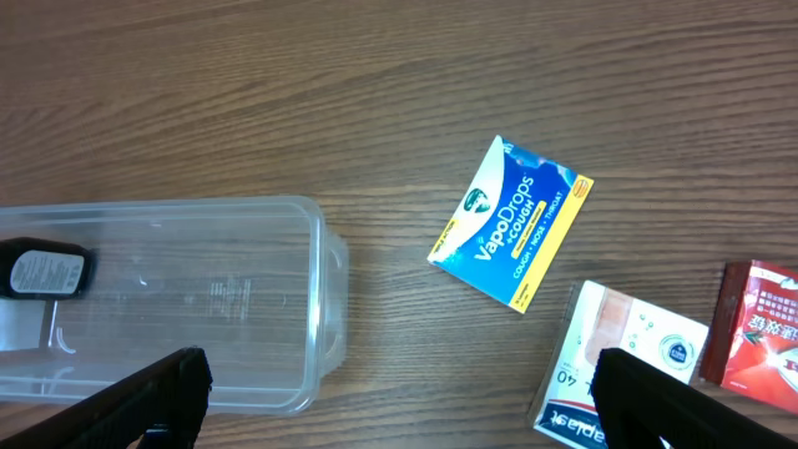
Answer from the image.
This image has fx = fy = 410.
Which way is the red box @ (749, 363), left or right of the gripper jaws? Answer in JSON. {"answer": "right"}
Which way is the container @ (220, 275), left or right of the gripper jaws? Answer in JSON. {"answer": "left"}
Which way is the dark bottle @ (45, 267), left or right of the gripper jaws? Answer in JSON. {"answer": "left"}
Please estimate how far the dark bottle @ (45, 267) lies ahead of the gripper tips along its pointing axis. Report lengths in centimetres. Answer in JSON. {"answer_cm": 22.5}
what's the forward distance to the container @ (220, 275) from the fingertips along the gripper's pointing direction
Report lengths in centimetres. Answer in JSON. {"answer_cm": 24.1}
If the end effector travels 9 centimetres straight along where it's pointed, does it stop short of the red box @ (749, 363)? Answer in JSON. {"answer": true}
